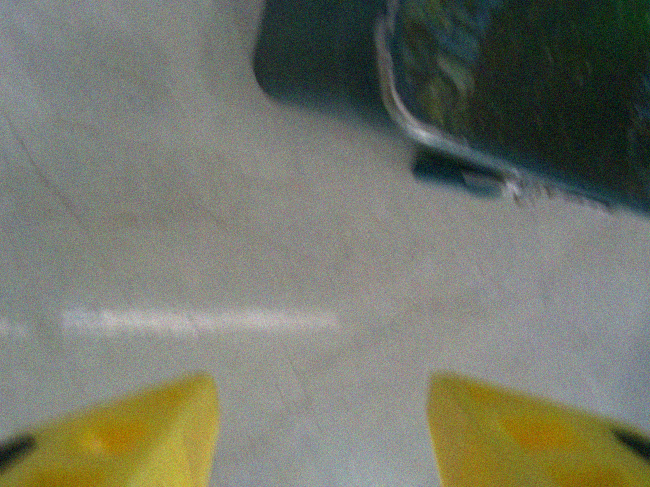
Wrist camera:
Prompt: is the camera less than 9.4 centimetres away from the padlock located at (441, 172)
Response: No.

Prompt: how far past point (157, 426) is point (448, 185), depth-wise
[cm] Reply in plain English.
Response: Point (448, 185) is farther by 8.5 centimetres.

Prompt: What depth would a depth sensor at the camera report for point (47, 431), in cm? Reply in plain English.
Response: The camera is 6.6 centimetres from point (47, 431).

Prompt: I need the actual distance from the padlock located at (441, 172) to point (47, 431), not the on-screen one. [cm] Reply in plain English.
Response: They're about 13.8 centimetres apart.

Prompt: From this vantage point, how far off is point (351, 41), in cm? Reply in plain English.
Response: I'd say 6.5 centimetres.

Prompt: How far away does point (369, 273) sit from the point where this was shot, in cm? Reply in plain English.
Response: Somewhere near 17.0 centimetres.

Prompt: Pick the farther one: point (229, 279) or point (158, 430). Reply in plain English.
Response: Point (229, 279) is further.

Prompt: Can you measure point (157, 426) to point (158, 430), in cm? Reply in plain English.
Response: It's about 0.2 centimetres.

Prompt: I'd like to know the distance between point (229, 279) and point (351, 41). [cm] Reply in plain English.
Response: Approximately 9.8 centimetres.

